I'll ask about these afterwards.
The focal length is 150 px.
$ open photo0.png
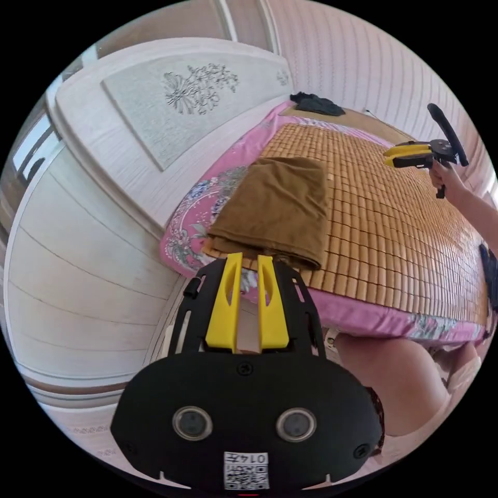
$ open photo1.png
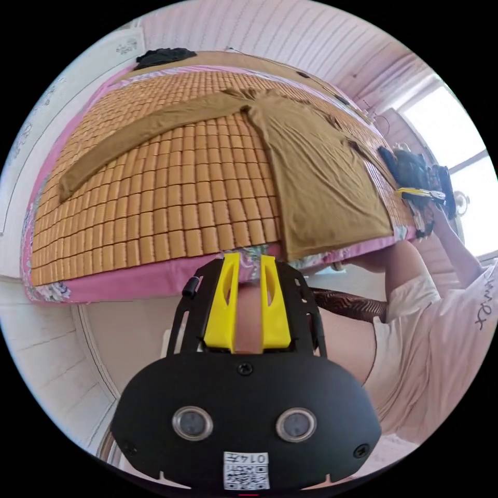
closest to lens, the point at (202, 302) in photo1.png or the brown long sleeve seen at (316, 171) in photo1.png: the point at (202, 302) in photo1.png
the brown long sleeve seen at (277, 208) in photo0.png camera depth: 367 mm
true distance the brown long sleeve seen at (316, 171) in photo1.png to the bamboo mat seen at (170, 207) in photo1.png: 316 mm
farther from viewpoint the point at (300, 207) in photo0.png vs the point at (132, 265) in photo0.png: the point at (132, 265) in photo0.png
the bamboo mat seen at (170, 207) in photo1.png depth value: 200 mm
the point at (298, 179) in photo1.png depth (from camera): 270 mm
